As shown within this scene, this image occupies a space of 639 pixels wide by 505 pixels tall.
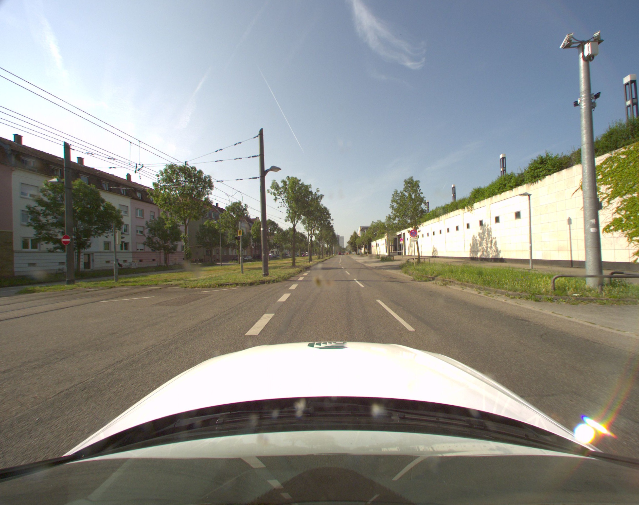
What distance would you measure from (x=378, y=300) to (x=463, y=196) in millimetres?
24645

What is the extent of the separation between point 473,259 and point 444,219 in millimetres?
8195

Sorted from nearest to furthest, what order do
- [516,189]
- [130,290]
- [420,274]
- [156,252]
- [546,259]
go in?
[130,290]
[420,274]
[546,259]
[516,189]
[156,252]

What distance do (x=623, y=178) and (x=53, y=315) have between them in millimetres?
22474

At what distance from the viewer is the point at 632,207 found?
11.0m

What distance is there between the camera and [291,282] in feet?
43.1

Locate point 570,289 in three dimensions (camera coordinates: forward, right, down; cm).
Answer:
(690, 711, 109)

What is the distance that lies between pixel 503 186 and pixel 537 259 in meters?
6.72

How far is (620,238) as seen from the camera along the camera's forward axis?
37.9 ft

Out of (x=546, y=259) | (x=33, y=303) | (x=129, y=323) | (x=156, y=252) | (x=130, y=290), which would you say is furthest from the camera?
(x=156, y=252)

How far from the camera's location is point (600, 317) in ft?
17.3

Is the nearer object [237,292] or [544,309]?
[544,309]

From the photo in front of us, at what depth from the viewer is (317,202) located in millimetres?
24940

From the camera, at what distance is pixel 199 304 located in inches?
305

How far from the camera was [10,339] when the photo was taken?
15.1ft

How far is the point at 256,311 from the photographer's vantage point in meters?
6.71

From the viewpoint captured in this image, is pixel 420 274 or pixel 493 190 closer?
pixel 420 274

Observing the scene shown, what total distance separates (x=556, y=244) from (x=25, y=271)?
50707mm

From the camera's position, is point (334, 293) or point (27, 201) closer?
point (334, 293)

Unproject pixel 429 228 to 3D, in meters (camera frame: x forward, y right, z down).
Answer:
(37.12, 16.32, -3.42)

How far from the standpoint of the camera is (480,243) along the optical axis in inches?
925

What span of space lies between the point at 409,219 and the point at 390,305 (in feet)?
58.3

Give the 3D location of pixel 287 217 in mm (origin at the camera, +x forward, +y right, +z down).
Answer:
(21385, -3258, -2997)
